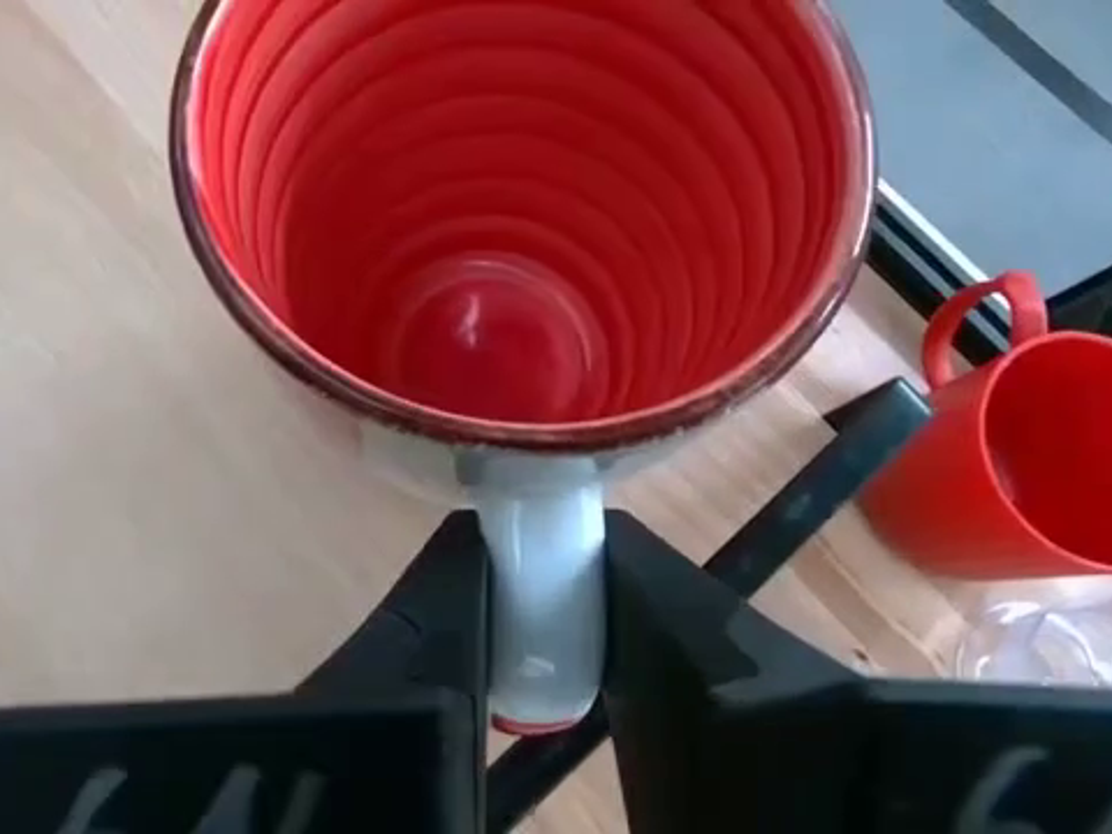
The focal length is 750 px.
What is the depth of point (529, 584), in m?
0.092
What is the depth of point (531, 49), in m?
0.118
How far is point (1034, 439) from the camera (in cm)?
30.9
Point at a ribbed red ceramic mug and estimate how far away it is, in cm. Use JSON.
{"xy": [524, 198], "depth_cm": 13.8}
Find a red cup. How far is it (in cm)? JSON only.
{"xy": [1041, 485], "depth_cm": 31.0}
